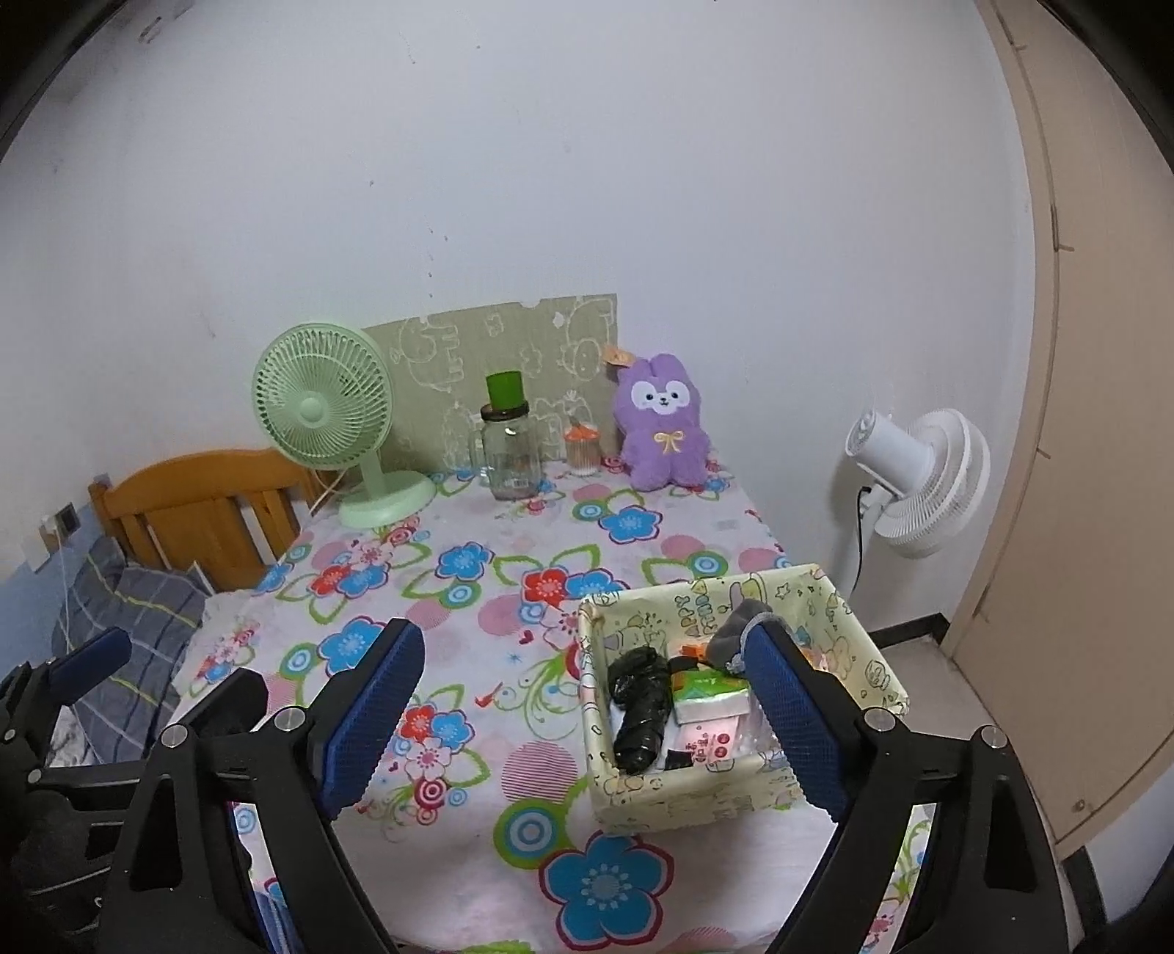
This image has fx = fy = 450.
[request] A sideways reach starts at the purple plush bunny and ends at the green desk fan. Which image direction is that, right or left?
[reply] Left.
[request] Which border of the image, right or left, is farther from the green desk fan?
[reply] Right.
